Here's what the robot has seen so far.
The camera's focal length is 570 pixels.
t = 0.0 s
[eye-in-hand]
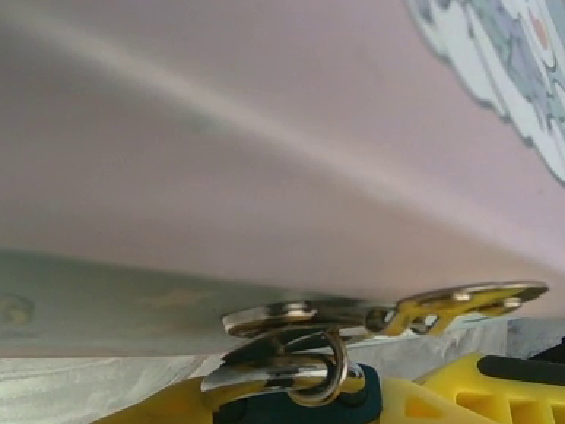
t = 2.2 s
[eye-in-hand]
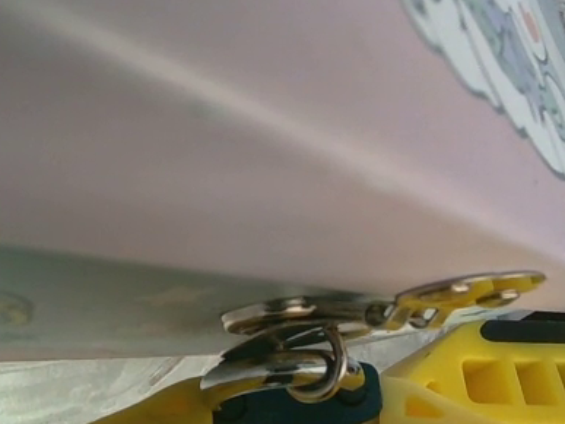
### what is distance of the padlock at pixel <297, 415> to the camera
around 78mm

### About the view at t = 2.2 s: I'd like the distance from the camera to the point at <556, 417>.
around 122mm

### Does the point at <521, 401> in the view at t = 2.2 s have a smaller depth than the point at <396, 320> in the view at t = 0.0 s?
no

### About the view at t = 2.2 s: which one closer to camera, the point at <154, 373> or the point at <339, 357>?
the point at <339, 357>

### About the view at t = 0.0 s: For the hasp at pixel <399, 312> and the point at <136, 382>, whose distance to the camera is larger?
the point at <136, 382>

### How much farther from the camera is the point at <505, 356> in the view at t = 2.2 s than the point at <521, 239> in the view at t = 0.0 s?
57mm

